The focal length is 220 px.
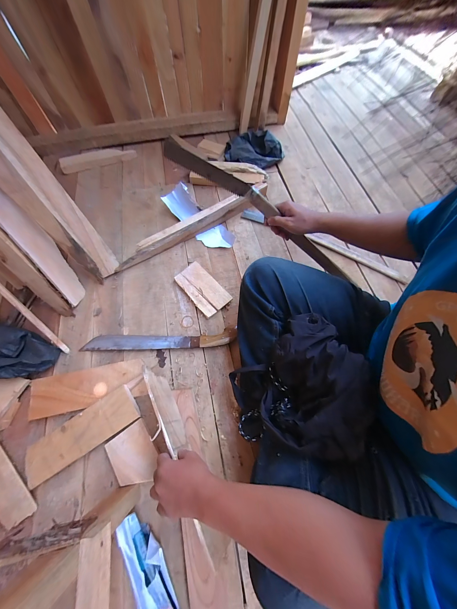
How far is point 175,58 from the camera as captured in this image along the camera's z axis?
3.110ft

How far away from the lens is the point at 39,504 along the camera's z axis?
459mm

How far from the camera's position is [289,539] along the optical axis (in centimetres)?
24.0

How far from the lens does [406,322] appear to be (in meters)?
0.292

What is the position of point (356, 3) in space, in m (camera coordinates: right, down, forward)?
(0.947, -2.225, 1.612)

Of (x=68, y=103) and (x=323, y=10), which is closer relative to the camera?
(x=68, y=103)

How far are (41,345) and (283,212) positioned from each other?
67.9 cm

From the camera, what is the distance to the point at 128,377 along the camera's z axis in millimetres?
555

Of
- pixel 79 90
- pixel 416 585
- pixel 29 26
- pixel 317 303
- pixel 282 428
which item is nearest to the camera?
pixel 416 585

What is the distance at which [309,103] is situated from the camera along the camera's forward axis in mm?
1181

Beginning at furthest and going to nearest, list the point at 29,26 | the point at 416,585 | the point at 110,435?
the point at 29,26 > the point at 110,435 > the point at 416,585

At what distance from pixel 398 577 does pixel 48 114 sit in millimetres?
1620

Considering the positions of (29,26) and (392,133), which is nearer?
(29,26)

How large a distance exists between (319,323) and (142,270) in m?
0.571

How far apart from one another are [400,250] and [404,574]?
442mm

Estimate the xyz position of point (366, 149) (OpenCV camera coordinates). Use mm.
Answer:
(612, -688, 964)

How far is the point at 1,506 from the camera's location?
452mm

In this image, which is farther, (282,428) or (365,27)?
(365,27)

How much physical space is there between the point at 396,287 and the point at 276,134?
2.834 ft

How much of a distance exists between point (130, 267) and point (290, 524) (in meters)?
0.713

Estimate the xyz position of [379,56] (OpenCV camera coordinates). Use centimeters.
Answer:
(95.8, -157.0, 137.7)

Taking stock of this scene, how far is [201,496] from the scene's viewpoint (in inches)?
12.31

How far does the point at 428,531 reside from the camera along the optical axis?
197 millimetres
